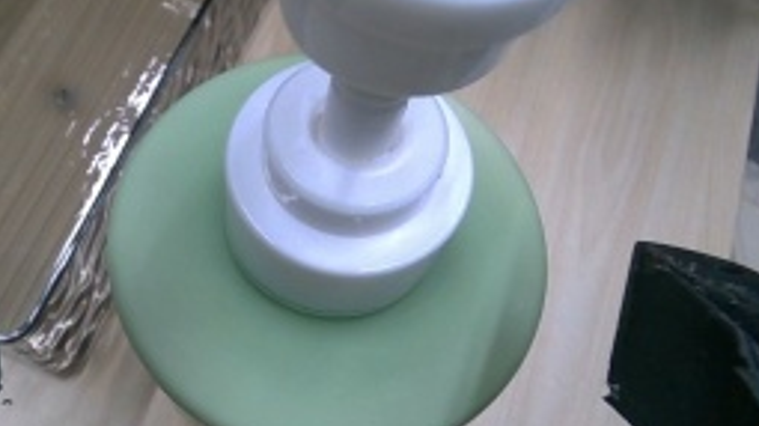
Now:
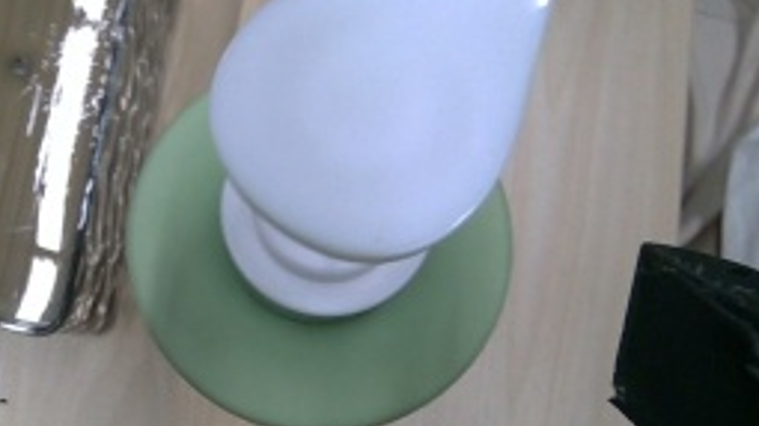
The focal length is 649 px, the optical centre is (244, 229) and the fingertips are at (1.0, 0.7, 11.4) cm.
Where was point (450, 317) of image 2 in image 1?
[465, 348]
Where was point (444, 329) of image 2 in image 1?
[461, 352]
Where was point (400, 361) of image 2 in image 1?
[406, 380]
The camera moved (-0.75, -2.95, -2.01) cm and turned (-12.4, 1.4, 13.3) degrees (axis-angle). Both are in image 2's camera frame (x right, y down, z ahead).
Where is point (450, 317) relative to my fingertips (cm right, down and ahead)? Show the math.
Same point in image 1: (465, 348)
Lens distortion: small
Without the rotation = (465, 348) rotated by (12.4, -1.4, -13.3) degrees = (451, 156)
Parallax in y = 156 − 317 = -161 px
Pixels from centre = 156 − 229 = -73 px
Depth = (focal length × move down − pixels from centre × move ahead) ÷ parallax = (649 × (-2.95) − (-73) × (-2.01)) ÷ (-161) = (-1914.55 − 146.73) ÷ (-161) = -2061.28 ÷ (-161) = 12.8 cm
Right of the camera = (x − centre x) × depth ÷ focal length = (450 − 244) × 12.8 ÷ 649 = 4.1 cm
Down from the camera = (y − centre y) × depth ÷ focal length = (317 − 229) × 12.8 ÷ 649 = 1.7 cm
Offset = (right, down, depth) − fingertips = (4.1, 1.7, 12.8) − (1.0, 0.7, 11.4) = (3.1, 1.0, 1.4) cm
Would the fingertips close on that exact spot? maybe
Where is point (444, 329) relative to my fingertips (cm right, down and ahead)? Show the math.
Same point in image 1: (461, 352)
Lens distortion: small
Without the rotation = (461, 352) rotated by (12.4, -1.4, -13.3) degrees = (448, 161)
Parallax in y = 161 − 329 = -168 px
Pixels from centre = 161 − 229 = -68 px
Depth = (focal length × move down − pixels from centre × move ahead) ÷ parallax = (649 × (-2.95) − (-68) × (-2.01)) ÷ (-168) = (-1914.55 − 136.68) ÷ (-168) = -2051.23 ÷ (-168) = 12.2 cm
Right of the camera = (x − centre x) × depth ÷ focal length = (444 − 244) × 12.2 ÷ 649 = 3.8 cm
Down from the camera = (y − centre y) × depth ÷ focal length = (329 − 229) × 12.2 ÷ 649 = 1.9 cm
Offset = (right, down, depth) − fingertips = (3.8, 1.9, 12.2) − (1.0, 0.7, 11.4) = (2.8, 1.2, 0.8) cm
Would the fingertips close on that exact spot? maybe
